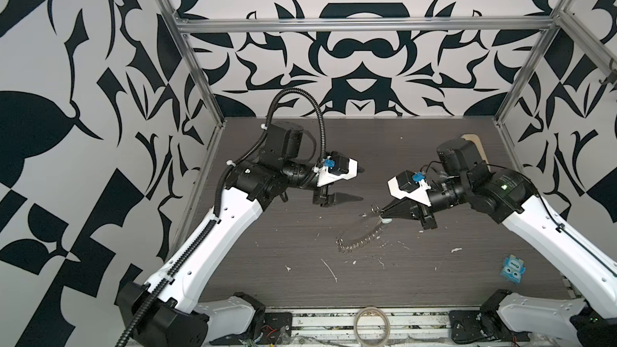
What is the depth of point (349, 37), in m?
0.997
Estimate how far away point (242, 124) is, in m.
1.235
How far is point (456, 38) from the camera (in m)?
1.010
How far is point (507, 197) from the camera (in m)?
0.476
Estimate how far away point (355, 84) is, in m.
1.159
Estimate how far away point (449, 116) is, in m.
1.268
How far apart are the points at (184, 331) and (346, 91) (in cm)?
92.2
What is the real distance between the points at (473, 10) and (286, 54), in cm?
63.3
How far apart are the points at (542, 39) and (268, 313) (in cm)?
117.9
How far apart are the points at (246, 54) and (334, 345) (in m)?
0.933
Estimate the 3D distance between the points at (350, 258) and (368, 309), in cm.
14.8
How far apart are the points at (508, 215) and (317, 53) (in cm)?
81.1
